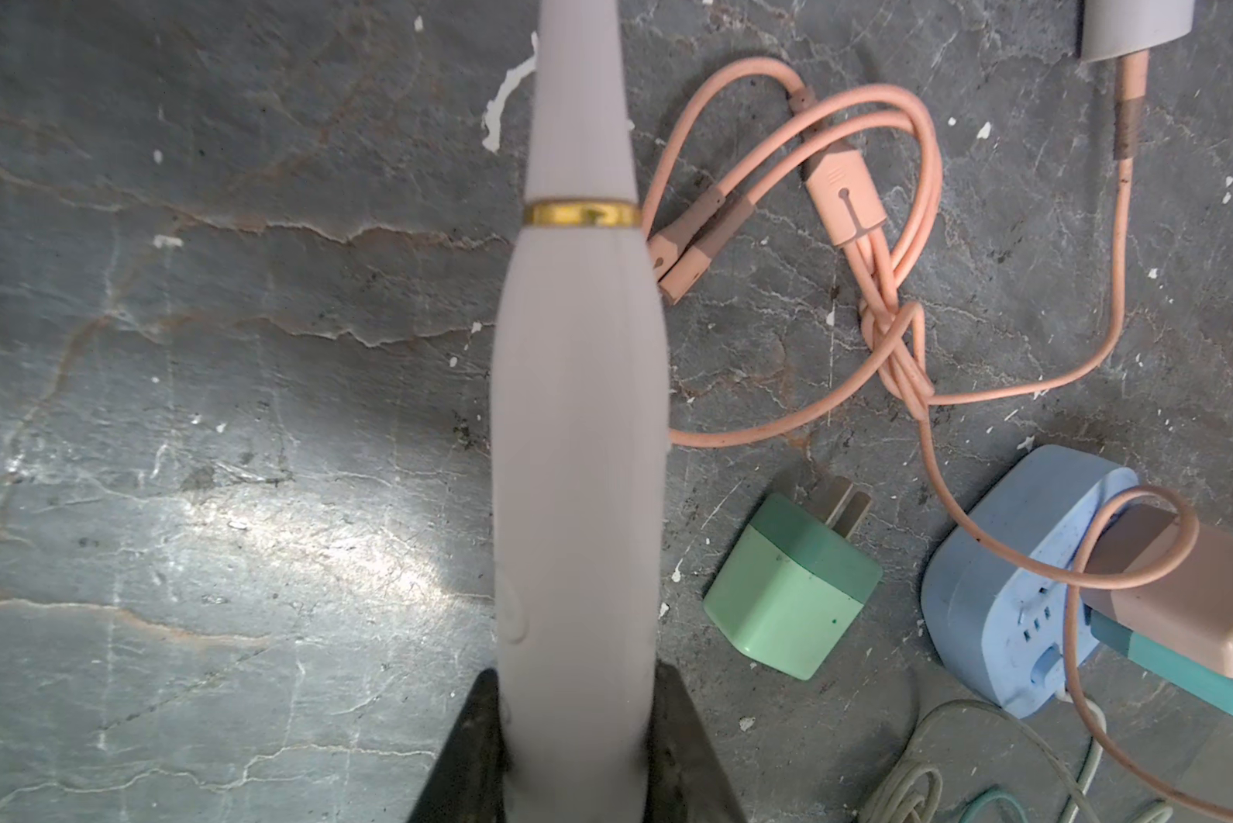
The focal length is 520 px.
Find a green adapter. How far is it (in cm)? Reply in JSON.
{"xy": [793, 583], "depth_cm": 15.9}
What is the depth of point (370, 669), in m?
0.144
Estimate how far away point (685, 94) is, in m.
0.132
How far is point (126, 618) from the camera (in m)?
0.118
